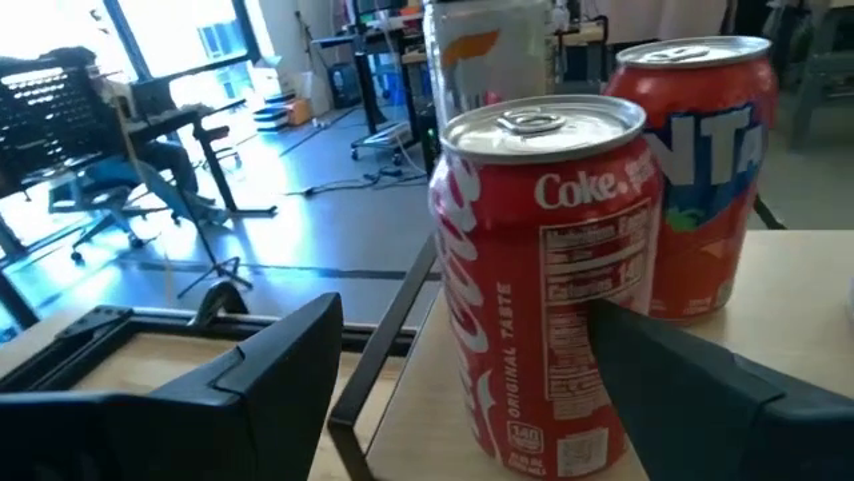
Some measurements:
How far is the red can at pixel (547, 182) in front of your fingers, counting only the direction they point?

0.7 cm

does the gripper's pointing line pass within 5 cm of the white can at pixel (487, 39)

nope

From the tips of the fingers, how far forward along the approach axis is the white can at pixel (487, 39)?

9.8 cm

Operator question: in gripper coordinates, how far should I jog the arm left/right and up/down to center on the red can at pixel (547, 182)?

1.7 cm to the right, 3.3 cm up

